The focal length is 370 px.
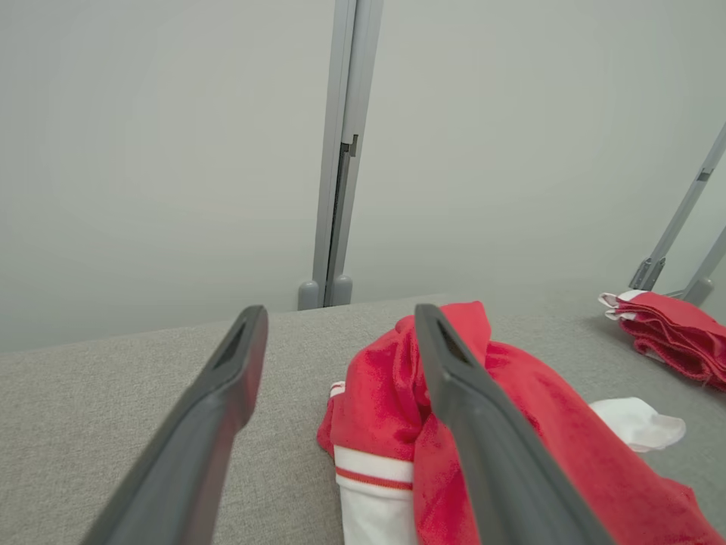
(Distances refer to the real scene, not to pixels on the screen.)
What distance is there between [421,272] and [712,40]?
813 mm

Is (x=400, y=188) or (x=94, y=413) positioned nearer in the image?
(x=94, y=413)

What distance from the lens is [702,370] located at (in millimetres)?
359

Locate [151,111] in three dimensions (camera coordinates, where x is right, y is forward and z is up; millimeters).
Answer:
(-272, 465, 207)

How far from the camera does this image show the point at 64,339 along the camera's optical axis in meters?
0.563

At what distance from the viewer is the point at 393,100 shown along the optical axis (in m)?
0.599

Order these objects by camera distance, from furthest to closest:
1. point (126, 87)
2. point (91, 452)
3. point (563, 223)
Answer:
1. point (563, 223)
2. point (126, 87)
3. point (91, 452)

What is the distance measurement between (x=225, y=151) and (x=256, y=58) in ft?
0.432

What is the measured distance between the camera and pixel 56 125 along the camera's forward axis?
430mm

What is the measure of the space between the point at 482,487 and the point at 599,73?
35.13 inches

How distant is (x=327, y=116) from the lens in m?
0.563

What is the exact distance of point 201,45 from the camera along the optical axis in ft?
1.482

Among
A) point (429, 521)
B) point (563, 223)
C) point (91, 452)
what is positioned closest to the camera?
point (429, 521)

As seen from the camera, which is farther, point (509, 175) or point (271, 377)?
point (509, 175)

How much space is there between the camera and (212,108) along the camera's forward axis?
0.492 meters

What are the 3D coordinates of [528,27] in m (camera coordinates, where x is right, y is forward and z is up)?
(0.279, 0.620, 0.412)

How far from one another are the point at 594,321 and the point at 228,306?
0.551m

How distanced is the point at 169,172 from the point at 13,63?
0.201 metres

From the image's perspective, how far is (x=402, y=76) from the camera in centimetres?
58.5

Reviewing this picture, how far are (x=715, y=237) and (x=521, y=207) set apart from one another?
0.612 meters

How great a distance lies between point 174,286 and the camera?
1.956 feet

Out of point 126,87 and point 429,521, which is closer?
point 429,521

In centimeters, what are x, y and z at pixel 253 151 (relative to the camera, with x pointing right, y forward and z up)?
(-16.0, 54.2, 17.7)
